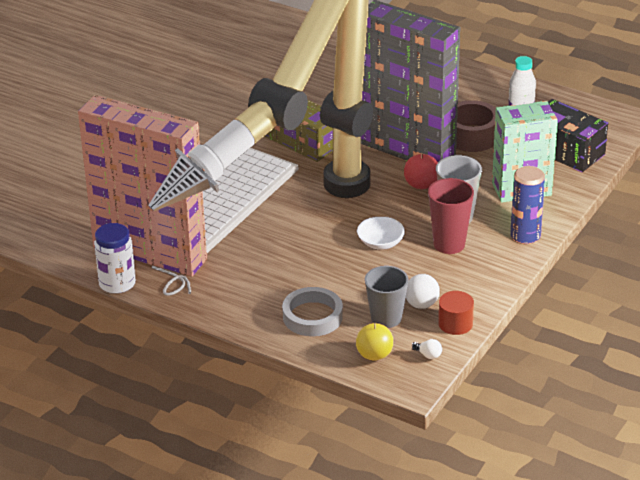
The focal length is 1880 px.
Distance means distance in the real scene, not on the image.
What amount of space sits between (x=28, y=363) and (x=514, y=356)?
103.5 cm

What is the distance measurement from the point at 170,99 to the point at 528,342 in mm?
977

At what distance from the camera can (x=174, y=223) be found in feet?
10.269

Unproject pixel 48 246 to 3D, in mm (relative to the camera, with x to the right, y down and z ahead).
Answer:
(-471, 11, 3259)

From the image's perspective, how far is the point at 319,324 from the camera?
9.989ft

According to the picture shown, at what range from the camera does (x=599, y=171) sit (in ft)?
11.183

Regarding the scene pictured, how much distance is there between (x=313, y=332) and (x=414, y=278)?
7.49 inches

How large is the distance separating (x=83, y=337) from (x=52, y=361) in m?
0.097

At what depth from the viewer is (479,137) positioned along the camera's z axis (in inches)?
135.63

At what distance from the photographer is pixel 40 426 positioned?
385.2cm

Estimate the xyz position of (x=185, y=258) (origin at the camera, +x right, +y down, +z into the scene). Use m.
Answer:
(-0.227, 0.031, 3.166)

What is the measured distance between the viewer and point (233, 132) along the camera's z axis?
2.914 metres

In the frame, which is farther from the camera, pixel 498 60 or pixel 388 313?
pixel 498 60

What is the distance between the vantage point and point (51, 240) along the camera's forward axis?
3.272 m

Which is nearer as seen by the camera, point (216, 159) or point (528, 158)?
point (216, 159)

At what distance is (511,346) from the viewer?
13.206 feet

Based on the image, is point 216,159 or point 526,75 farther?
point 526,75
